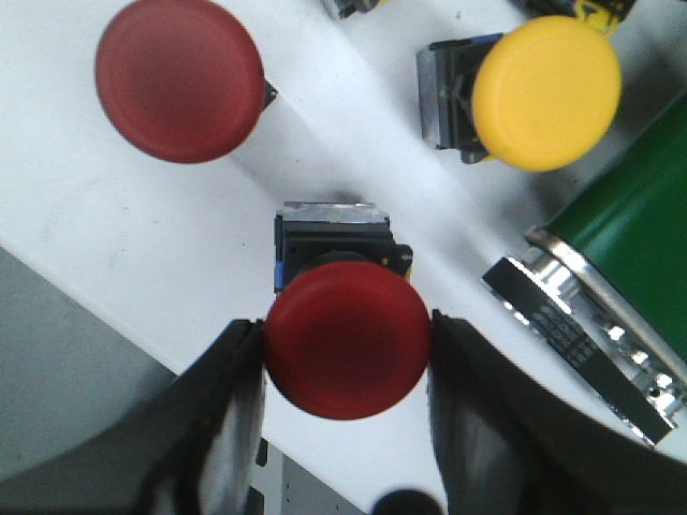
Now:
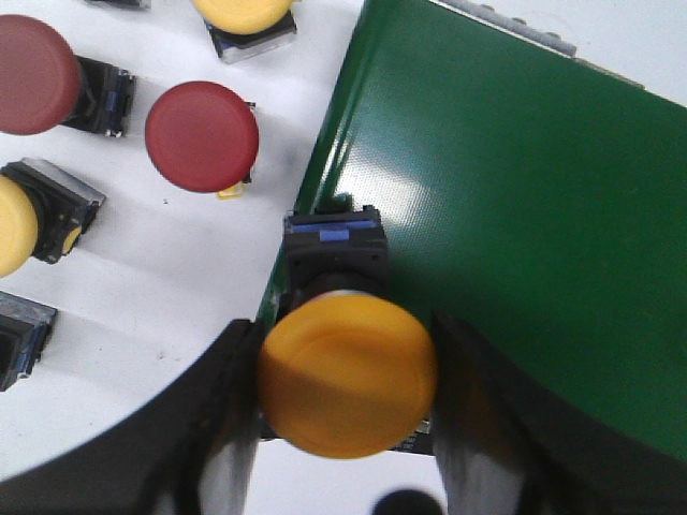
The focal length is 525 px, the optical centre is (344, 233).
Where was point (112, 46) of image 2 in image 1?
out of view
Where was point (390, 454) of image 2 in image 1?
hidden
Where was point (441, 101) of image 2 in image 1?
out of view
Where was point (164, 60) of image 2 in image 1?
out of view
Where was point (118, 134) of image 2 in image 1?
out of view
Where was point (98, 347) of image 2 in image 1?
[296, 156]
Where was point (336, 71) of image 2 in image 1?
out of view
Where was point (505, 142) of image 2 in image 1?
out of view
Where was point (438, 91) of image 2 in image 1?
out of view
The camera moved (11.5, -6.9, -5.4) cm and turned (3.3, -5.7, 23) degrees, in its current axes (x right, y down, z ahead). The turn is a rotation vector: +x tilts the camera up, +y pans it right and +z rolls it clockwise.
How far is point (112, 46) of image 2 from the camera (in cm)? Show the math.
Match in image 1: out of view, so can't triangulate
Estimated depth: about 24.1 cm
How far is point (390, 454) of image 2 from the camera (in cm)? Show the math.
Match in image 1: hidden, so can't triangulate
Estimated depth: about 29.2 cm
